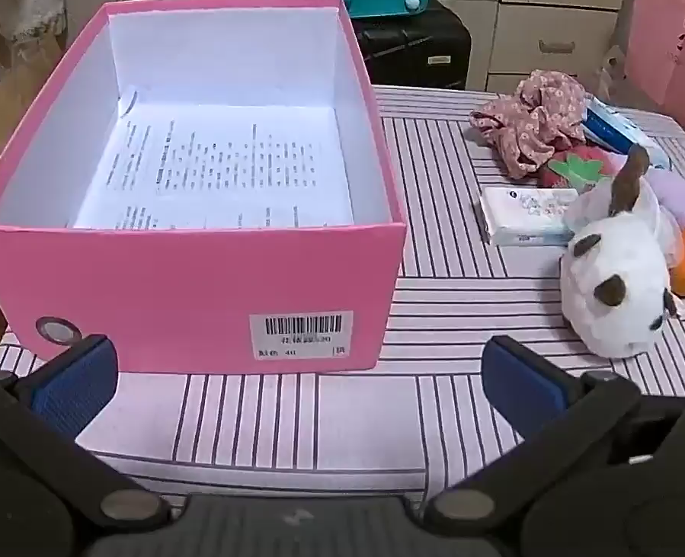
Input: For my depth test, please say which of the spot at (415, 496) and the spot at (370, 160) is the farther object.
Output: the spot at (370, 160)
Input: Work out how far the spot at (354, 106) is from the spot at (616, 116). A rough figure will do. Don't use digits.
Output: twenty-eight centimetres
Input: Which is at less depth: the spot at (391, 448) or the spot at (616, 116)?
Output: the spot at (391, 448)
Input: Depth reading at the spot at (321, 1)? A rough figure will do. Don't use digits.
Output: forty-three centimetres
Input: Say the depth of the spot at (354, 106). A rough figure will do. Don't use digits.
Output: thirty-seven centimetres
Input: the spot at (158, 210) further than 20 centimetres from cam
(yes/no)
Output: yes
